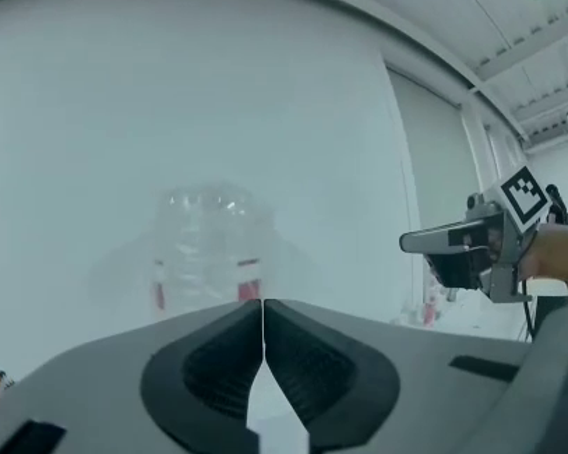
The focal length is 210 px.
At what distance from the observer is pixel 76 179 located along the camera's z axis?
0.472 metres

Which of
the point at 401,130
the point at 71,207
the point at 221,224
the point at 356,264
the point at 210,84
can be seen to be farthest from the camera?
the point at 401,130

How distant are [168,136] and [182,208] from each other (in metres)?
0.389

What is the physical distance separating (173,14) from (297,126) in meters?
0.802

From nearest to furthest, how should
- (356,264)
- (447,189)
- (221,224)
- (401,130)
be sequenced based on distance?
(221,224)
(356,264)
(401,130)
(447,189)

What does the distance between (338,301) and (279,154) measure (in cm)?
58.5

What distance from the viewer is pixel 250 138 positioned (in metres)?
0.695

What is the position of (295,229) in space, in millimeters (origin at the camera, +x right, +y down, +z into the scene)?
(39, 10, 732)

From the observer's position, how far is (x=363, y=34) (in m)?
1.023

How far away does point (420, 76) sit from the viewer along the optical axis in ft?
4.477

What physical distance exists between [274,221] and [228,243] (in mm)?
333

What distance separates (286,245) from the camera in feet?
2.352

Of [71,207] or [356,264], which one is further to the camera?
[356,264]

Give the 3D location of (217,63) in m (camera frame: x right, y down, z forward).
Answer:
(-0.260, -0.646, 0.659)

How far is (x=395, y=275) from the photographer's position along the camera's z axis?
2.947ft

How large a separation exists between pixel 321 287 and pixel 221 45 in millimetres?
1059

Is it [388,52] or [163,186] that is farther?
[388,52]

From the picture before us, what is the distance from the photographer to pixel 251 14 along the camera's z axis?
28.78 inches

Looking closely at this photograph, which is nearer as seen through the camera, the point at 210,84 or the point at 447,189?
the point at 210,84

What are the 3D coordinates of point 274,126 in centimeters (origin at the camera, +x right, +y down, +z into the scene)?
(-3.3, -37.7, 73.2)

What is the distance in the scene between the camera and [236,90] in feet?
2.245

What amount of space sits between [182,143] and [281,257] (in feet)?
1.661

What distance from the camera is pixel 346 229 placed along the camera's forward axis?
81.4 cm
